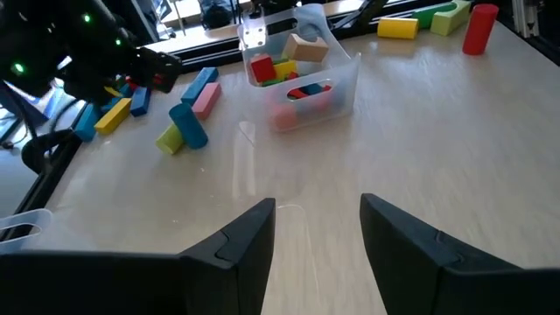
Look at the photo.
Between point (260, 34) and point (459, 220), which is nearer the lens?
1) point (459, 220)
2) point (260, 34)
1) point (459, 220)
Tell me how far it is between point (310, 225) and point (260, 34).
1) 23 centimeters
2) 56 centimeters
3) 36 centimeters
3) 36 centimeters
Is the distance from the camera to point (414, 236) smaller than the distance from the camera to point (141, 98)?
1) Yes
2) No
1) Yes
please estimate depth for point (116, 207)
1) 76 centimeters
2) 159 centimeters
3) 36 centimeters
3) 36 centimeters
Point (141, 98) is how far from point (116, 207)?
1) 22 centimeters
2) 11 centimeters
1) 22 centimeters
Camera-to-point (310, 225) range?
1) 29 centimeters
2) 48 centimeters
1) 29 centimeters
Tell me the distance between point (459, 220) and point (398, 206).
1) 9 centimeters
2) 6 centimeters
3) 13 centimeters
2) 6 centimeters
